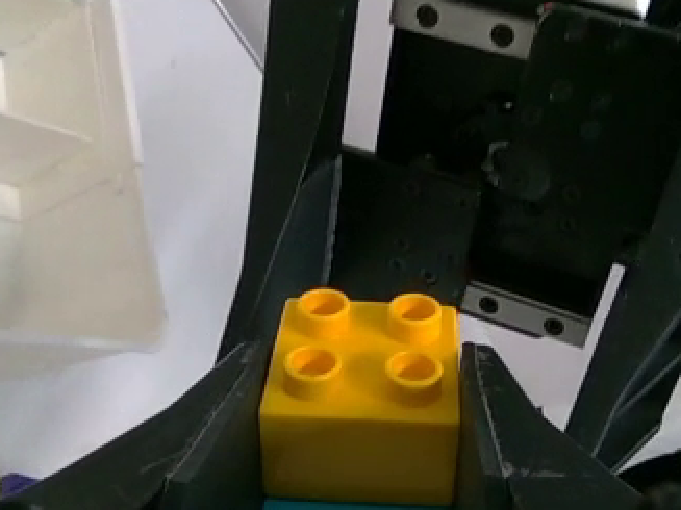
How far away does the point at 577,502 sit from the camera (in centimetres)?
7.6

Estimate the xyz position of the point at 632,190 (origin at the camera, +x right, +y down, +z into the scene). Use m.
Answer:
(0.073, -0.016, 0.201)

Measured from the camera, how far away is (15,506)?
0.077 meters

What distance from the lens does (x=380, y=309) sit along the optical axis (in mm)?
148

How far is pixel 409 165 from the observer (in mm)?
225

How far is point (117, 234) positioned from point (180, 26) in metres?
0.307

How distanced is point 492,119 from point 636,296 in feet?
0.214

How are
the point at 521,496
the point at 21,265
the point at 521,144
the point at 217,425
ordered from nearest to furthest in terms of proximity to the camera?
the point at 521,496
the point at 217,425
the point at 521,144
the point at 21,265

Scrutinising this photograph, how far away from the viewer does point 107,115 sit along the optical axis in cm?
44.1

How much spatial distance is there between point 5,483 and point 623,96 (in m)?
0.301

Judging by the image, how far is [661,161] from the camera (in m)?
0.194

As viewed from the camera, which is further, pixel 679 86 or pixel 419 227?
pixel 419 227

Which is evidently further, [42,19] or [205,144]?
[205,144]

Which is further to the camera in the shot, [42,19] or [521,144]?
[42,19]

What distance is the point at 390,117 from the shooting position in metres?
0.230

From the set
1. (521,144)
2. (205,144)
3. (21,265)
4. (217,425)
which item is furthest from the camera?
(205,144)

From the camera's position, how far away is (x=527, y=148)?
0.206 m

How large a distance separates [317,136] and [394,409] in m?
0.092

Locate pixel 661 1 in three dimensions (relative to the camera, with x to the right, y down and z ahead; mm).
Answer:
(96, -76, 240)

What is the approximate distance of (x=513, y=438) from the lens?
9.7cm

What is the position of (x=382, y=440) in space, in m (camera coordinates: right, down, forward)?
(0.006, 0.028, 0.124)

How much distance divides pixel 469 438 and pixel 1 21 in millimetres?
449

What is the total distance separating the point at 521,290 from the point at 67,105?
316 millimetres
